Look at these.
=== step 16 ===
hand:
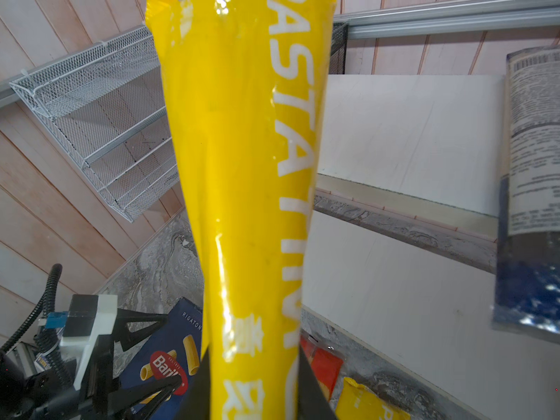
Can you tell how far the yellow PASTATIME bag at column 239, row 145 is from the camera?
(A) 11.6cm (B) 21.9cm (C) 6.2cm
(C) 6.2cm
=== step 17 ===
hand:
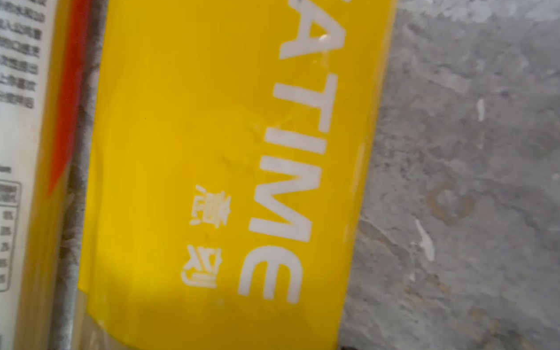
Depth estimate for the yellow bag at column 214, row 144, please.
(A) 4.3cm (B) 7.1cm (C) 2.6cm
(B) 7.1cm
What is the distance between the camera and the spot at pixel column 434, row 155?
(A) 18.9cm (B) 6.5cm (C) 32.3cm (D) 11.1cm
(D) 11.1cm
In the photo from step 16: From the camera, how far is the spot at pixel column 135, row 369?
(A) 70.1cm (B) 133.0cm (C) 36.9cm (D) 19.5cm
(C) 36.9cm
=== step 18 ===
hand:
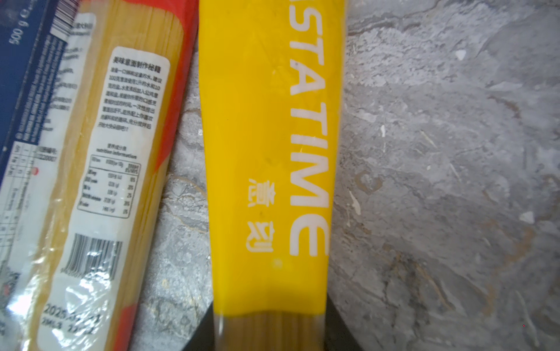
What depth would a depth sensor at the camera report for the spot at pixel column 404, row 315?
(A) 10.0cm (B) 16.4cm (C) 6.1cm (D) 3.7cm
(A) 10.0cm
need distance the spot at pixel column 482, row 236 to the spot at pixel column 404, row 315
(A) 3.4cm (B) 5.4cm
(B) 5.4cm
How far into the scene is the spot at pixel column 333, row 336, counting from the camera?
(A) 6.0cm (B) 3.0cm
(A) 6.0cm
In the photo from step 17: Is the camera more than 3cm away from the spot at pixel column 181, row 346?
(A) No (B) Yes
(B) Yes
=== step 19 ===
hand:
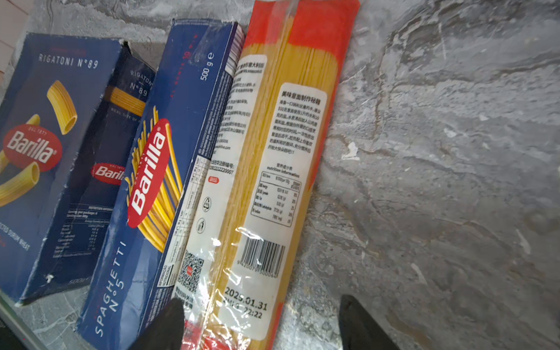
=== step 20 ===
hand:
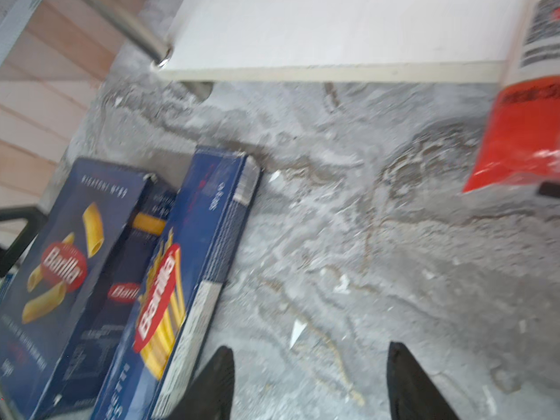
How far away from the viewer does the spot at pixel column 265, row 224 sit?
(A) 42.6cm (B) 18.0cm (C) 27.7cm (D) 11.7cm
(C) 27.7cm
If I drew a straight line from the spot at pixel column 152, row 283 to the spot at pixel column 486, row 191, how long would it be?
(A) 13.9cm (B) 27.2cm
(B) 27.2cm
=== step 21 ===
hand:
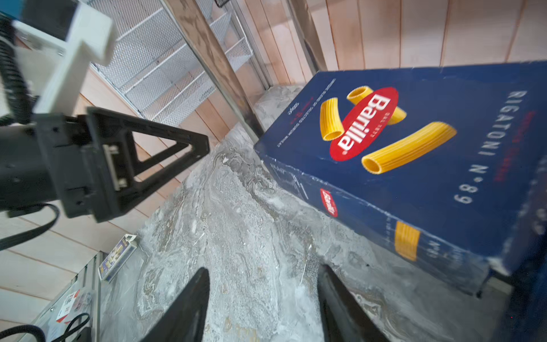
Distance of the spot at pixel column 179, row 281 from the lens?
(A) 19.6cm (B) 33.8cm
(B) 33.8cm
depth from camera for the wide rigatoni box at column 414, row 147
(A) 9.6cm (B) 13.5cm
(B) 13.5cm
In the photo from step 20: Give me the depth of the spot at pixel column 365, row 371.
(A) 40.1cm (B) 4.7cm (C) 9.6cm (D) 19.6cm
(D) 19.6cm
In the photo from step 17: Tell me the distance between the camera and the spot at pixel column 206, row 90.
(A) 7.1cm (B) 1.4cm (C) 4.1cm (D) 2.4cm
(A) 7.1cm
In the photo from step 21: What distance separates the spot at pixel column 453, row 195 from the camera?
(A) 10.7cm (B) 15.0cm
(A) 10.7cm
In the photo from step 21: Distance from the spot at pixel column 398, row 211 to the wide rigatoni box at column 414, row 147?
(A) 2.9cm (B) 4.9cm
(B) 4.9cm
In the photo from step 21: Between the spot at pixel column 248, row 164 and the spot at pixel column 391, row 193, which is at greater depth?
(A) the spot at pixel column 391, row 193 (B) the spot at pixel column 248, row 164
(B) the spot at pixel column 248, row 164
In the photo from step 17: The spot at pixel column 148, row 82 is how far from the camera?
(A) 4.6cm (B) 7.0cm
(B) 7.0cm
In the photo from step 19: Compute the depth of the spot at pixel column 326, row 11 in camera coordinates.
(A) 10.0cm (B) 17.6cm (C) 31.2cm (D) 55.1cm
(B) 17.6cm
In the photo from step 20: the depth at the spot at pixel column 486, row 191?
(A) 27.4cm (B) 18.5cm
(B) 18.5cm
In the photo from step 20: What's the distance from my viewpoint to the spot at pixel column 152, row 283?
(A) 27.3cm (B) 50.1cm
(A) 27.3cm
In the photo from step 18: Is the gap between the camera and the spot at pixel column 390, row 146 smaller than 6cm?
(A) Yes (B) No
(B) No
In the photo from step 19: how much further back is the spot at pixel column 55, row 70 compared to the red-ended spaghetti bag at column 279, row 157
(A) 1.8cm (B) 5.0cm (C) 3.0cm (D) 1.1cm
(C) 3.0cm
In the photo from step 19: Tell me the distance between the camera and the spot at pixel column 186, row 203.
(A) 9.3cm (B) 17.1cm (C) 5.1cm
(B) 17.1cm
